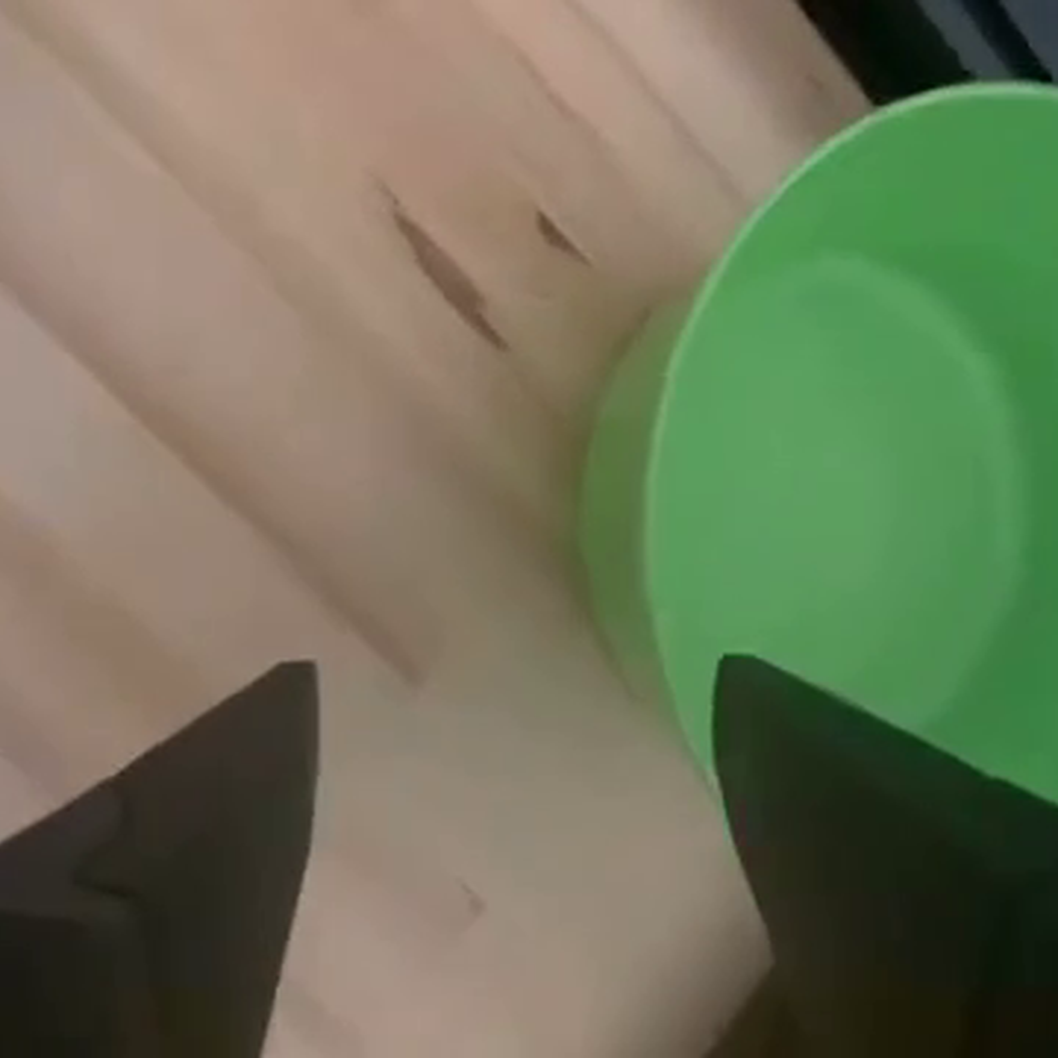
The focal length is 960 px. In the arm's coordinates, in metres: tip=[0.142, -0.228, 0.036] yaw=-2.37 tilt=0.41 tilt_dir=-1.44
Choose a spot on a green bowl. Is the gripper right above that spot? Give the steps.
Green bowl: pixel (959, 468)
Spot straight below the gripper: (422, 637)
Offset right in the picture ≈ 0.104 m
Offset up in the picture ≈ 0.028 m
Picture right, in the arm's axes = (cos(yaw), sin(yaw)) = (cos(-2.37), sin(-2.37)) = (-0.717, -0.697)
Picture up, in the arm's axes = (-sin(yaw), cos(yaw)) = (0.697, -0.717)
Move = offset right × picture right + offset up × picture up = 0.104 × (-0.717, -0.697) + 0.028 × (0.697, -0.717) = (-0.055, -0.093) m
New position = tip + move = (0.142, -0.228) + (-0.055, -0.093) = (0.087, -0.321) m
Length of the move = √((-0.055)² + (-0.093)²) = 0.108 m
Lined up (within 0.02 m)? 0.108 ≥ 0.02, so no
